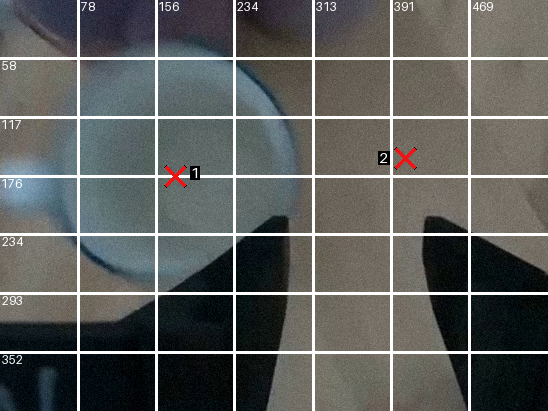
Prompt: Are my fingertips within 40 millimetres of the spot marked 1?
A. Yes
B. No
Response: B

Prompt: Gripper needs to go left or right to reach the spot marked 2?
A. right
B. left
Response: A

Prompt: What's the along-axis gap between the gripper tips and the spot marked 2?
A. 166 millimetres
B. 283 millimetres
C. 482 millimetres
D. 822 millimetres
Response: A

